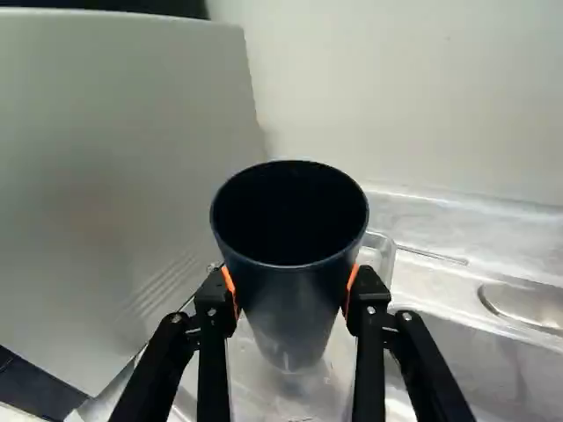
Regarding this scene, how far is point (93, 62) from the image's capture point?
0.490ft

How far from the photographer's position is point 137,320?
0.224 meters

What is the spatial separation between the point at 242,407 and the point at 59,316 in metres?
0.179

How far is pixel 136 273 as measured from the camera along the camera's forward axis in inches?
8.48

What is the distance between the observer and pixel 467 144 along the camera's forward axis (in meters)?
0.287

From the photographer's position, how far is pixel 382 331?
0.111 m

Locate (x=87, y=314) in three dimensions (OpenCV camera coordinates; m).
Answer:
(-0.176, 0.083, 0.180)

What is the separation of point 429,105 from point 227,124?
27.4cm

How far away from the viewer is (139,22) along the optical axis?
16.8 cm

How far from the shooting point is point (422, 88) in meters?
0.276

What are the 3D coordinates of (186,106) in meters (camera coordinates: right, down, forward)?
(-0.109, -0.120, 0.223)

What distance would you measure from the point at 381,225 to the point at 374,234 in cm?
2.9

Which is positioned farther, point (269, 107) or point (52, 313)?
point (269, 107)

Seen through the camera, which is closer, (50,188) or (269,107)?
(50,188)

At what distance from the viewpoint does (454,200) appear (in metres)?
0.315

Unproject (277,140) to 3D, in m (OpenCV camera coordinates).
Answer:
(-0.023, -0.156, 0.415)

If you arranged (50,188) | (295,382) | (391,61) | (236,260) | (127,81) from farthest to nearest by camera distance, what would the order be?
(391,61) > (295,382) > (127,81) > (50,188) > (236,260)

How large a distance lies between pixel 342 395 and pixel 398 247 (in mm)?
247

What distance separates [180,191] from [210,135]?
0.255 ft

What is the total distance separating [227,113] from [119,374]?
1.097ft

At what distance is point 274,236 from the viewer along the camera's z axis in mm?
176

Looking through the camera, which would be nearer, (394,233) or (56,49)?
(56,49)

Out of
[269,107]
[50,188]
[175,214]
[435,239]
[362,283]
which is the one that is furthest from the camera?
[269,107]
